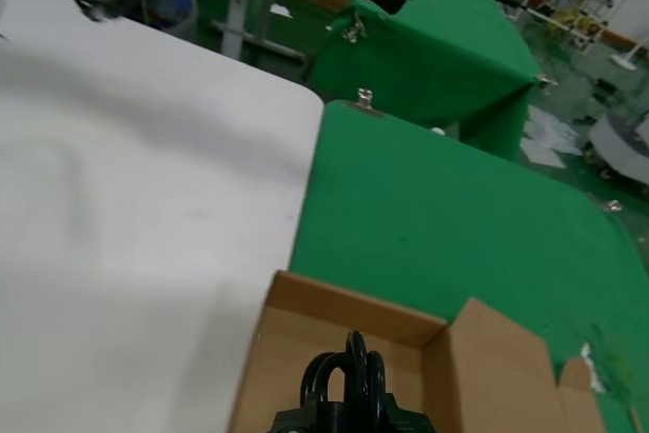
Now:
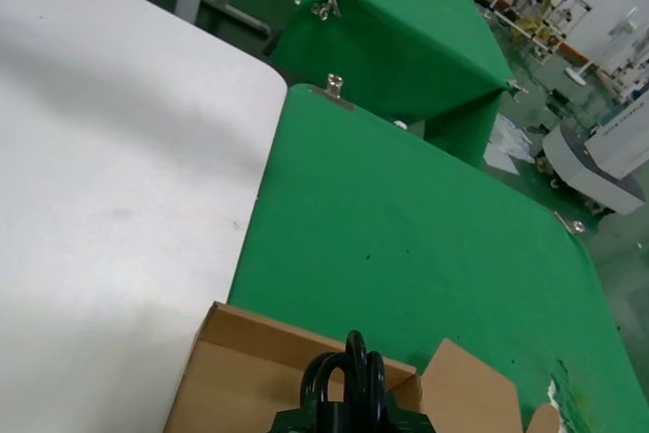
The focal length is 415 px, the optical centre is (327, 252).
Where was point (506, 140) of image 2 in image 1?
[549, 135]
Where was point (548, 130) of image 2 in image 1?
[595, 120]
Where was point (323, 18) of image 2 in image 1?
[353, 40]
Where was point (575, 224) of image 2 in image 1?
[612, 204]
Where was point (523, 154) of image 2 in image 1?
[568, 147]
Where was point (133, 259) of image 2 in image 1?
[212, 247]
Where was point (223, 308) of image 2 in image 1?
[285, 274]
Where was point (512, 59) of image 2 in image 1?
[551, 54]
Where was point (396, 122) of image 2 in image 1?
[432, 127]
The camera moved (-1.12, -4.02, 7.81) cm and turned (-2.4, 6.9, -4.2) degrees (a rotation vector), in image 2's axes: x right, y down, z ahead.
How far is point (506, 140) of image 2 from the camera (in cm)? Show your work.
Match in image 1: (549, 135)
Lens distortion: small
Without the rotation = (549, 135) rotated by (2.4, -6.9, 4.2) degrees = (499, 137)
Parallax in x = 499 - 506 = -7 px, too small to triangulate
Depth ~ 298.1 cm
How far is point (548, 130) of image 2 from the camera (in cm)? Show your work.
Match in image 1: (595, 120)
Lens distortion: small
Without the rotation = (595, 120) rotated by (2.4, -6.9, 4.2) degrees = (541, 128)
Parallax in x = 541 - 548 = -7 px, too small to triangulate
Depth ~ 357.9 cm
